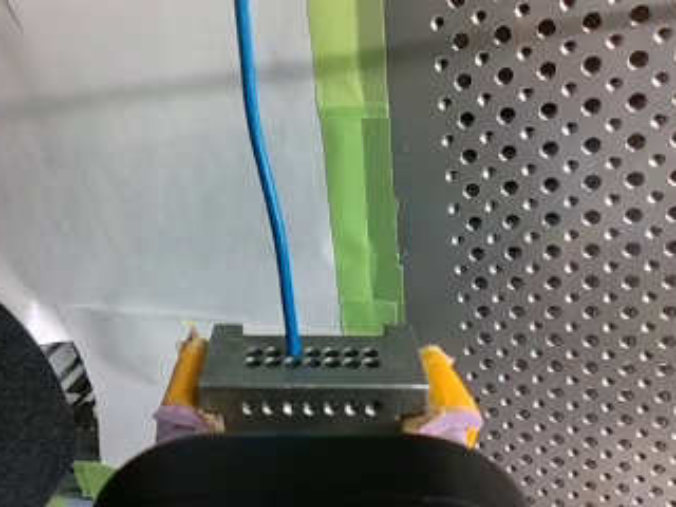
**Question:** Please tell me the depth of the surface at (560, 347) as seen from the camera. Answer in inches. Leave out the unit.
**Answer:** 15.5

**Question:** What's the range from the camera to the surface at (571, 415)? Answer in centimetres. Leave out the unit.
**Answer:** 41.4

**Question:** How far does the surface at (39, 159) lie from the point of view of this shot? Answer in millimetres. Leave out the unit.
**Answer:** 447

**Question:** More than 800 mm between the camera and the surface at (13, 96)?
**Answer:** No.

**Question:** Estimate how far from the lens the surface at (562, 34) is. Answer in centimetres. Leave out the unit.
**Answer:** 31.3

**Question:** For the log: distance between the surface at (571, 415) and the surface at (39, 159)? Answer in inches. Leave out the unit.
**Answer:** 15.8

